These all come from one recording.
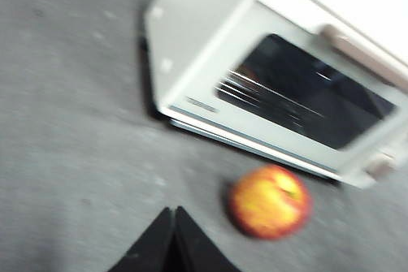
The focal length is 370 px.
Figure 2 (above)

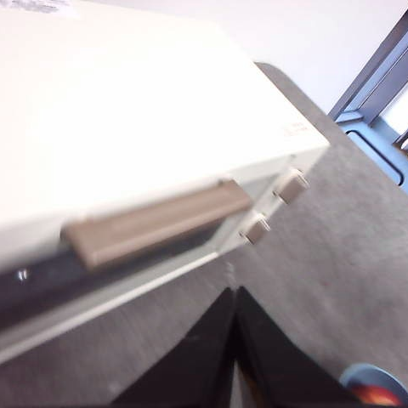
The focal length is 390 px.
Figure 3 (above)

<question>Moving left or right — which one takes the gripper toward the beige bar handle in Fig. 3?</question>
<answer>left</answer>
